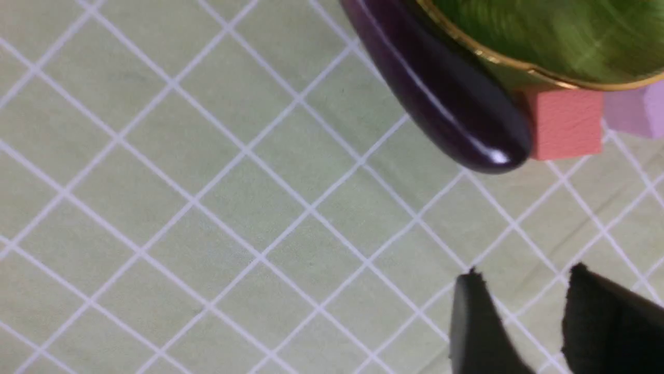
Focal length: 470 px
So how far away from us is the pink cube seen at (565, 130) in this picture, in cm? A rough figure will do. ~24 cm
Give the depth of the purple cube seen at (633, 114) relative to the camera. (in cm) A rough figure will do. ~25 cm
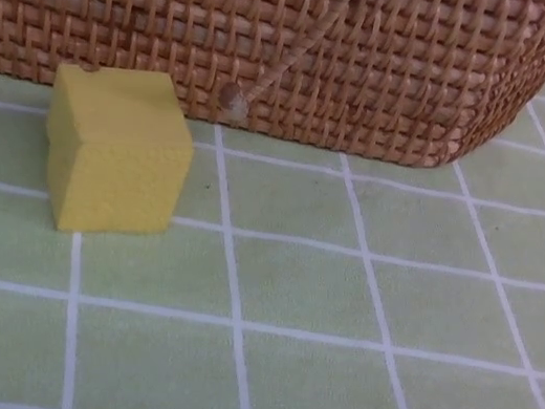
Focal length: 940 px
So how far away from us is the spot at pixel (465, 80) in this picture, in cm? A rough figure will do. ~32 cm
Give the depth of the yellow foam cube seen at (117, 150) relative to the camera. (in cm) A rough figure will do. ~25 cm
